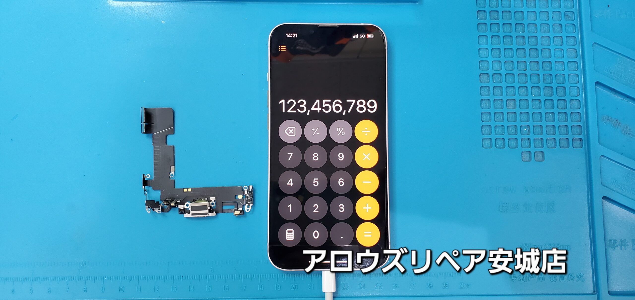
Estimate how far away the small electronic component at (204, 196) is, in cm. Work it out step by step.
Endpoints: (142, 186), (252, 186)
Real size ≈ 6.5 cm
Size in pixels = 252 − 142 = 110 px
Focal length ≈ 420 px
Depth = focal length × real size / size in pixels = 420 × 6.5 / 110 = 24.8 cm
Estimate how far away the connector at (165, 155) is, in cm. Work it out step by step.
Endpoints: (142, 185), (252, 185)
Real size ≈ 6.5 cm
Size in pixels = 252 − 142 = 110 px
Depth = focal length × real size / size in pixels = 420 × 6.5 / 110 = 24.8 cm
